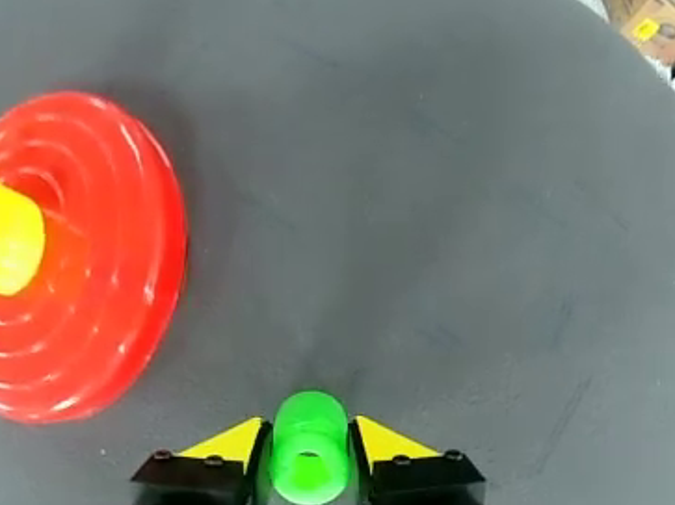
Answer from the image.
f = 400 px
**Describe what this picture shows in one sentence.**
A gripper with black and yellow jaws holds a shiny green rounded object above a dark grey surface, with a round red object with a yellow centre to the left and a bit of clutter in the top right corner.

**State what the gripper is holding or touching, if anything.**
The gripper is holding a shiny green, roughly cylindrical object with a rounded end.

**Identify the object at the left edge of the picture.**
It is a shiny, round red plastic object with concentric ridges and a yellow piece at its centre.

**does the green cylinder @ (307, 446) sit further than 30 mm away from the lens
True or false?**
True

